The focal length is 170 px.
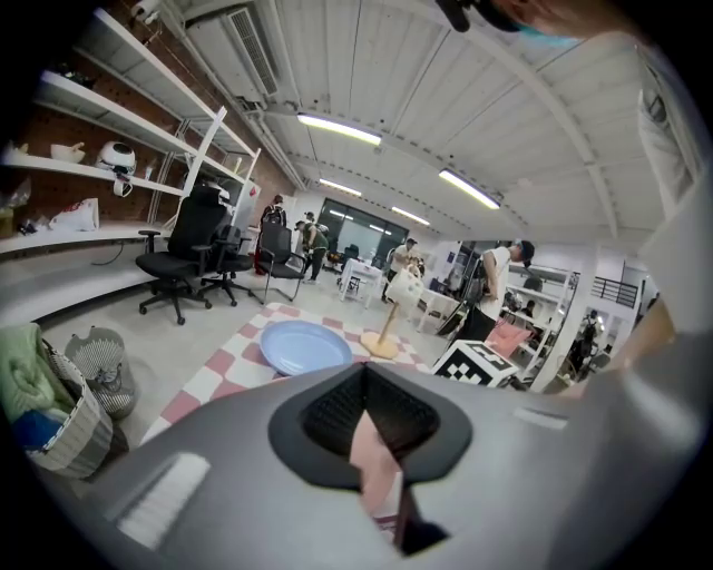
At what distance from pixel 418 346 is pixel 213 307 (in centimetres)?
258.7

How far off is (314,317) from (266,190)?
4.376m

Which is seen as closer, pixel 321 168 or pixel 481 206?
pixel 481 206

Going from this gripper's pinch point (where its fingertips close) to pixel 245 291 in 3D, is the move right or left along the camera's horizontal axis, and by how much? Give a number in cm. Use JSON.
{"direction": "left", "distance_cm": 152.4}

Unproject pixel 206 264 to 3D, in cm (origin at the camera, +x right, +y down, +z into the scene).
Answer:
(-141.9, -17.4, 123.6)

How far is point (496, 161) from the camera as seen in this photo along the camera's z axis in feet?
5.362

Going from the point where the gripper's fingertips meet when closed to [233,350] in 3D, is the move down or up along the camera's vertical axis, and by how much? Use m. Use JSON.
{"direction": "down", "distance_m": 0.104}

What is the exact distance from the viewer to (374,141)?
6.135 feet

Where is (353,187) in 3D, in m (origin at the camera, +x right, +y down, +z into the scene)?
(-0.158, -2.676, 4.313)

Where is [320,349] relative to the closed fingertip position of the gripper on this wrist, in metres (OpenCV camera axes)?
(-0.125, 0.144, 0.365)

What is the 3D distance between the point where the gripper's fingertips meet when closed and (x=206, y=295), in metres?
2.179

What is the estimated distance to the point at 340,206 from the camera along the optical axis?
16.137ft

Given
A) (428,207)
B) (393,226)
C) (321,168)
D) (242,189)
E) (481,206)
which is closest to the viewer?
(242,189)

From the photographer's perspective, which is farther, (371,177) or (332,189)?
(332,189)

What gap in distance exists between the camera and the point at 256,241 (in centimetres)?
309.9

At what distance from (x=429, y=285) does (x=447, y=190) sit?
3062 mm

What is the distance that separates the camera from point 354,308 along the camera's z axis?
2.938 meters

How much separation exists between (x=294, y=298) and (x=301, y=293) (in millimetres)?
356

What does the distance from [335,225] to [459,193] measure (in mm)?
3502

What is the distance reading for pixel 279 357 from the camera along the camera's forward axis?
0.373 metres

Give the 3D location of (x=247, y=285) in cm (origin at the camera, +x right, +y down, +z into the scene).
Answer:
(-160.0, 3.6, 214.9)

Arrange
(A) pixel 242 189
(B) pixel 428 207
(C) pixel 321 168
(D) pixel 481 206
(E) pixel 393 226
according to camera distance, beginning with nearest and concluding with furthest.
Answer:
(A) pixel 242 189
(D) pixel 481 206
(C) pixel 321 168
(B) pixel 428 207
(E) pixel 393 226

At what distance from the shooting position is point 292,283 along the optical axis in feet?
9.907

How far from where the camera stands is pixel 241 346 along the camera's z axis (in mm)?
345

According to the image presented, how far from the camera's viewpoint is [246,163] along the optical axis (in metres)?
1.993

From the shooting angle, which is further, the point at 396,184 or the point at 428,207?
the point at 428,207

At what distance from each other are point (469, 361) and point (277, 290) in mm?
2618
